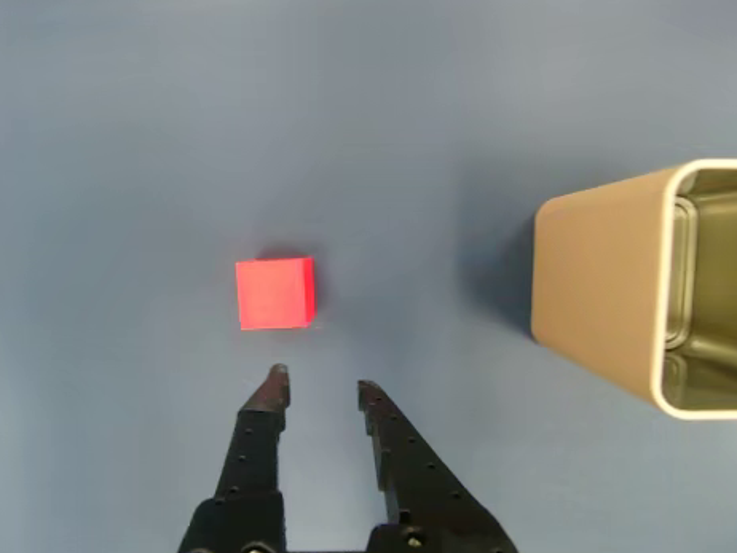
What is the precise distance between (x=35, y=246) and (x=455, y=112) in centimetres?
21.2

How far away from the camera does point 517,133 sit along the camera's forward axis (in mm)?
183

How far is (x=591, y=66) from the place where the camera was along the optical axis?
18.0cm

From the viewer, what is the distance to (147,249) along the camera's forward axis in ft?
0.600

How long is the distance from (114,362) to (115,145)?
106 mm

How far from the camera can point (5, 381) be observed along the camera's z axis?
0.603 feet

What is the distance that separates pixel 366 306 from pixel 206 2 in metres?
0.156

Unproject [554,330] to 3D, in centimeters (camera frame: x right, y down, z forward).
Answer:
(7.4, 2.2, 16.4)

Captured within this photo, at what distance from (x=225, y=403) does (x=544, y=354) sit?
0.153 metres

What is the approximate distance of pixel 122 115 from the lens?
0.180m

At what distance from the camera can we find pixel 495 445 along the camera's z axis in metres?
0.188

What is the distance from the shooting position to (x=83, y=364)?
0.604 feet

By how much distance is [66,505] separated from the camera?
7.32 inches

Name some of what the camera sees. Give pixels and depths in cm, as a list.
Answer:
- red cube (276,294): 16.1 cm
- blue mat (72,105): 18.0 cm

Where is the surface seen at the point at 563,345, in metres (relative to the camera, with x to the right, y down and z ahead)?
(0.074, 0.027, 0.157)
